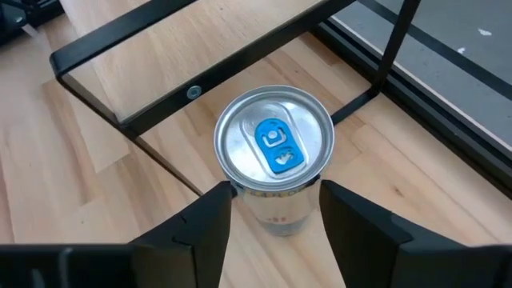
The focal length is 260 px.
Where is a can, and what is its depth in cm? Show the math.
Position in the image: (274, 128)
Edge pixels: (214, 138), (320, 172)
Size in pixels = √((320 − 214)² + (172 − 138)²) = 111 px
True size ≈ 4.7 cm
Depth = focal length × true size / size in pixels = 260 × 4.7 / 111 = 11.0 cm
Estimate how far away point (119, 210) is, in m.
0.251
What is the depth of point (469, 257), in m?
0.040
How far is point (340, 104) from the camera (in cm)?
27.0
